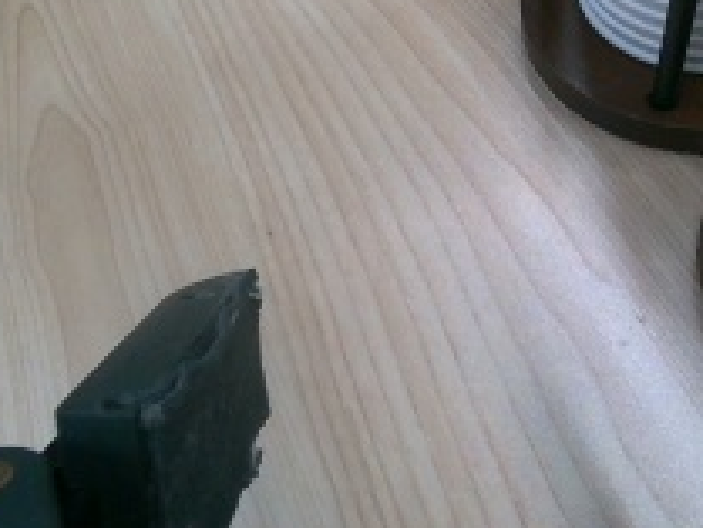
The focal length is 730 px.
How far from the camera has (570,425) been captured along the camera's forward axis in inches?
6.50

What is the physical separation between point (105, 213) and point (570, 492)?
15.9 centimetres

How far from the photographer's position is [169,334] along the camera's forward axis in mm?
86

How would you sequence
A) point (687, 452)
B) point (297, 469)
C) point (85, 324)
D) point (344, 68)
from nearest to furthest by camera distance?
point (687, 452), point (297, 469), point (85, 324), point (344, 68)

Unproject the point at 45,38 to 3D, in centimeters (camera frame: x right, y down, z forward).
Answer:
(-11.0, -8.2, 28.4)

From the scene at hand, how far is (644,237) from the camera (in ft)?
0.604

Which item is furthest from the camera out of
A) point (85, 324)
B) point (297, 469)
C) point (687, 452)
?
point (85, 324)

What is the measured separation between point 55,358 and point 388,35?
0.141 meters

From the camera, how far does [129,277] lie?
8.63 inches

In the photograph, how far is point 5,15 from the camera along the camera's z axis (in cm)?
29.7

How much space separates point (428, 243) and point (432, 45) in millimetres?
75

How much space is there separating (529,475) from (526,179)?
83 mm

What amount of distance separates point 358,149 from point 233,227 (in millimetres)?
43

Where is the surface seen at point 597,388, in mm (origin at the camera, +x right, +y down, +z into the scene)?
(59, 30, 168)

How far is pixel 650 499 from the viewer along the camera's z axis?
0.153 metres

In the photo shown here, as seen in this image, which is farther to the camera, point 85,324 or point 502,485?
point 85,324

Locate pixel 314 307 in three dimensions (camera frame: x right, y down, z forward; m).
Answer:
(-0.009, 0.012, 0.199)

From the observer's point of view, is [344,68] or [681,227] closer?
[681,227]

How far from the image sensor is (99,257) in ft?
0.741

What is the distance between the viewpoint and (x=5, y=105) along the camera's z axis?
0.270 metres

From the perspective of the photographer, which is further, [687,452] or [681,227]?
[681,227]

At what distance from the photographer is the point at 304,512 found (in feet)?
0.563

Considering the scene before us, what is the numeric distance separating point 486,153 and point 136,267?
0.106 m
